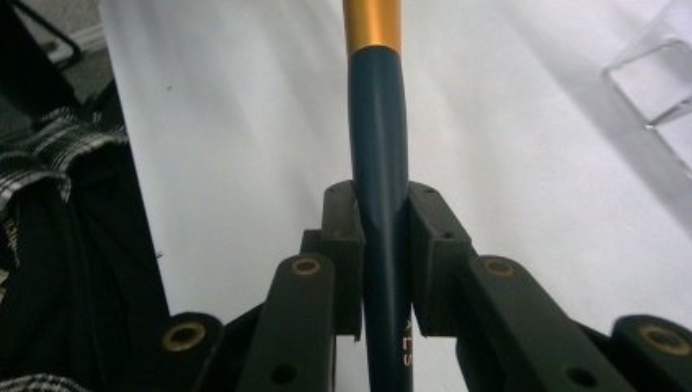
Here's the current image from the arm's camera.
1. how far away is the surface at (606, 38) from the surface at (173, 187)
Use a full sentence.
A string stretched from the surface at (173, 187) to the surface at (606, 38) would measure 0.280 m.
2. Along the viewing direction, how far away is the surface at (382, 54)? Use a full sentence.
The surface at (382, 54) sits 0.090 m from the camera.
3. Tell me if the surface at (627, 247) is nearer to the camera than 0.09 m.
No.
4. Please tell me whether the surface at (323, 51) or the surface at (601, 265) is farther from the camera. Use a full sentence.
For the surface at (323, 51) versus the surface at (601, 265), the deeper object is the surface at (323, 51).
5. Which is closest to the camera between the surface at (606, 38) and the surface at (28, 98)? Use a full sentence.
In this photo, of the surface at (606, 38) and the surface at (28, 98), the one closer to the camera is the surface at (606, 38).
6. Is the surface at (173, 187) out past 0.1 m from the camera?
Yes.
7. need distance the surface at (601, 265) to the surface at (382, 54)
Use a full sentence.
The estimated distance from the surface at (382, 54) to the surface at (601, 265) is 0.163 m.
